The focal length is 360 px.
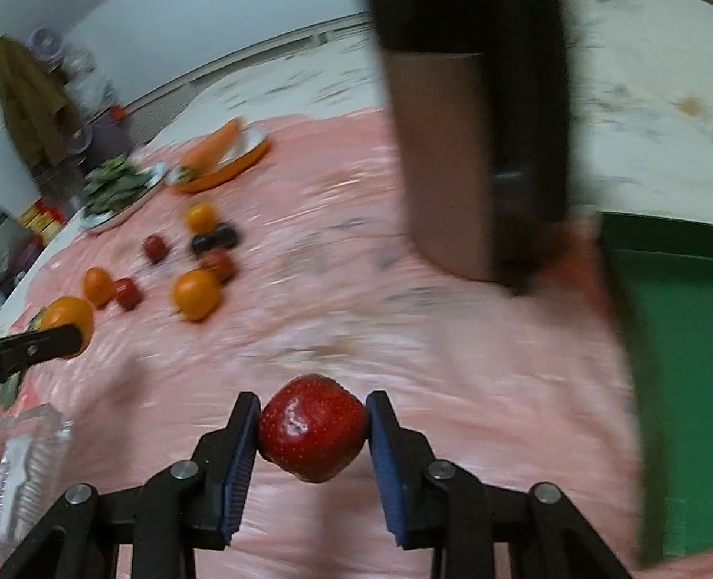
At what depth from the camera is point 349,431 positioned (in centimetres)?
10.2

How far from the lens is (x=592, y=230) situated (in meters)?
0.237

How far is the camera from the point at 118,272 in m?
0.355

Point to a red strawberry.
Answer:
(312, 428)

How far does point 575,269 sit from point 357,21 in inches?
73.46

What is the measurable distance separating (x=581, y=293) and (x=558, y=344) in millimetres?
48

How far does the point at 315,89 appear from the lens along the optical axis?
2.205 ft

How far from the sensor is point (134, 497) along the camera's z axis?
0.200ft

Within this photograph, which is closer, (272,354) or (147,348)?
(272,354)

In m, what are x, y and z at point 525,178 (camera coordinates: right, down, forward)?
(0.074, -0.048, 0.140)

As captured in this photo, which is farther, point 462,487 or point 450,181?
point 450,181

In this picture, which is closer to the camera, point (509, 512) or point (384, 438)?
point (509, 512)

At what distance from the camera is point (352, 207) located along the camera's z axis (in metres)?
0.322

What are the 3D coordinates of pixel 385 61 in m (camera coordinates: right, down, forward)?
(0.022, -0.136, 0.186)

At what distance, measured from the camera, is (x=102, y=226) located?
456mm

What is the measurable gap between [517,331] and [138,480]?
24.1 centimetres

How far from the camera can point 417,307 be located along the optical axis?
0.743 feet

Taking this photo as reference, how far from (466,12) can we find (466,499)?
187mm

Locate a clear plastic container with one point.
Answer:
(16, 471)
